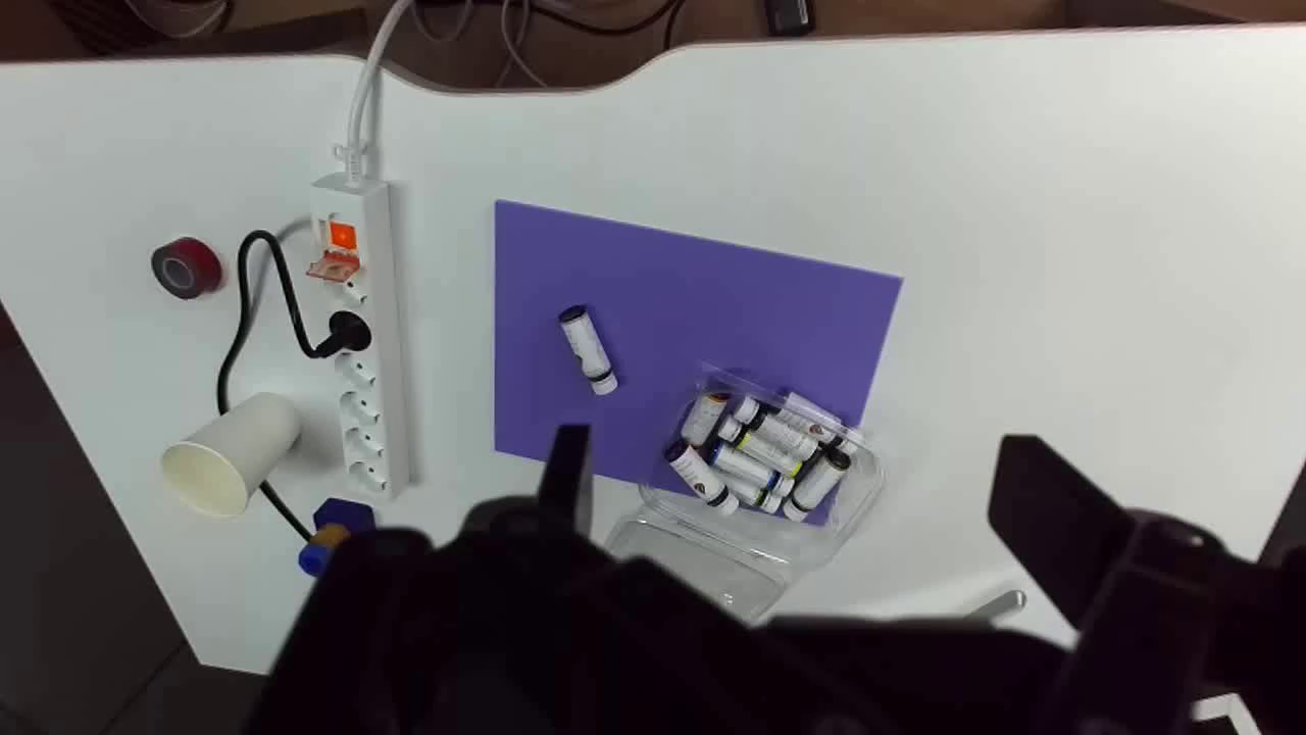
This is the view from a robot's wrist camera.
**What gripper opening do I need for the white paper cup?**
approximately 7.8 cm

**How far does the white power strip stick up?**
approximately 3.9 cm

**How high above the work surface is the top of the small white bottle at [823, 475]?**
approximately 3.5 cm

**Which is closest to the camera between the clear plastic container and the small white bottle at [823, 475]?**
the small white bottle

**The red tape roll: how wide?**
approximately 5.7 cm

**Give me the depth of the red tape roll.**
approximately 68.4 cm

